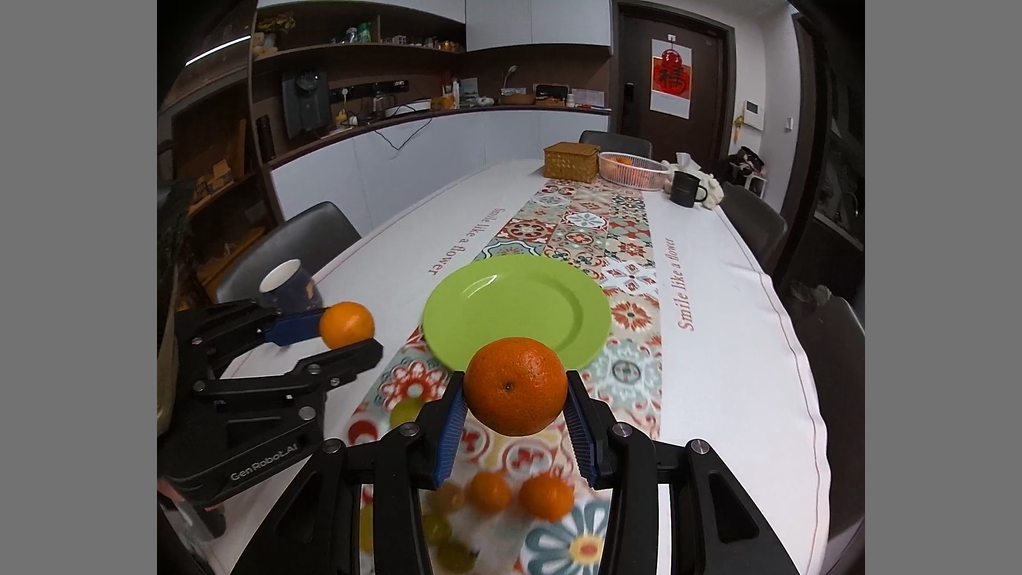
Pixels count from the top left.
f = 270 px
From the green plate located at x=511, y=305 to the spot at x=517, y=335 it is 48 mm.
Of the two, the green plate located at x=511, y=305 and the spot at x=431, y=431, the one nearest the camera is the spot at x=431, y=431.
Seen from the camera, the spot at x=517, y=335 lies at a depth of 302 mm.
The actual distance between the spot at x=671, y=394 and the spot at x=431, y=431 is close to 254 mm.
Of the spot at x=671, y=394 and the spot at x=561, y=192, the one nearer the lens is the spot at x=671, y=394.
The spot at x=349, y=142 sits 800 mm from the camera.
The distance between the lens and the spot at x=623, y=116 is 1664 mm.
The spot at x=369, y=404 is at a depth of 238 mm.
